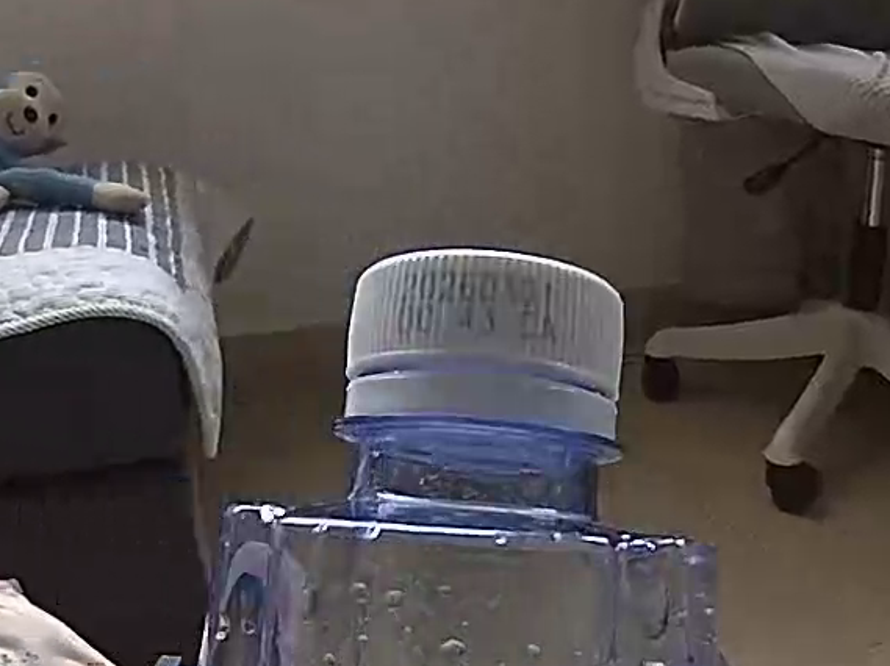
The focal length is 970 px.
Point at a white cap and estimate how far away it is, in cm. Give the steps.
Position in the image: (509, 338)
Edge pixels: (348, 327), (621, 351)
Size in the image = √((621 - 348)² + (351 - 327)²) = 274 px
Actual size ≈ 3.1 cm
Depth = focal length × actual size / size in the image = 970 × 3.1 / 274 = 11.0 cm
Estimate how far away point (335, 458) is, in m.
1.183
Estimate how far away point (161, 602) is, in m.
0.735
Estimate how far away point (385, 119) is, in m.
1.240
